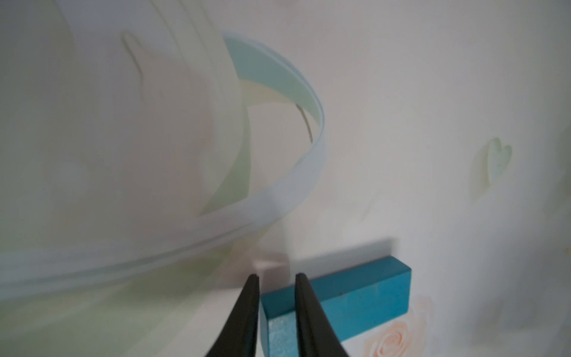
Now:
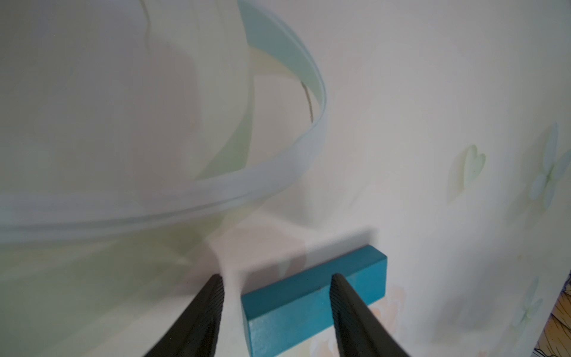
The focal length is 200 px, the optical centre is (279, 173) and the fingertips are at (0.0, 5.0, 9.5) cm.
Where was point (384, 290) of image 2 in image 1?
[410, 301]
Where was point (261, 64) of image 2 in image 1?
[252, 95]
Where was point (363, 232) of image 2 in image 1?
[383, 240]
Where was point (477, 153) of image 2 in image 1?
[501, 145]
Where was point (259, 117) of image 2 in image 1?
[257, 145]
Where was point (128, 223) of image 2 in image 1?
[142, 264]
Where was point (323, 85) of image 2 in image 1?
[319, 103]
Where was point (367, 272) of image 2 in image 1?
[388, 283]
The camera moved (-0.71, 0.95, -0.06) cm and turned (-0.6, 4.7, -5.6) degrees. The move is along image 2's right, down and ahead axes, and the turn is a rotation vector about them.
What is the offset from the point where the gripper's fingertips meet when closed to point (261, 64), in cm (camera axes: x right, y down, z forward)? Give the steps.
Same point in image 1: (252, 95)
Lens distortion: small, but non-square pixels can throw off triangulation
Estimated depth: about 8.5 cm
Right of the camera: about -0.8 cm
Down from the camera: about -4.3 cm
Offset = (right, down, depth) - fingertips = (-0.8, -4.3, 8.5) - (0.0, 5.0, 9.5) = (-0.8, -9.3, -1.0) cm
Would the fingertips close on that exact spot? no
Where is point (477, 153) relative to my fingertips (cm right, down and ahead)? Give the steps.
Same point in image 1: (501, 145)
Lens distortion: small
With the camera's turn undone = (501, 145) rotated by (0.6, -4.7, 5.6) degrees = (469, 165)
Disparity in y = 165 - 153 = 12 px
Pixels from centre = 165 - 173 = -8 px
Depth = (focal length * move down - pixels from centre * move ahead) / disparity = (200 * 0.95 - (-8) * (-0.06)) / 12 = (190 - 0.48) / 12 = 189.52 / 12 = 15.8 cm
Right of the camera = (x - centre x) * depth / focal length = (477 - 279) * 15.8 / 200 = 15.6 cm
Down from the camera = (y - centre y) * depth / focal length = (153 - 173) * 15.8 / 200 = -1.6 cm
Offset = (right, down, depth) - fingertips = (15.6, -1.6, 15.8) - (0.0, 5.0, 9.5) = (15.6, -6.6, 6.3) cm
Would the fingertips close on that exact spot? no
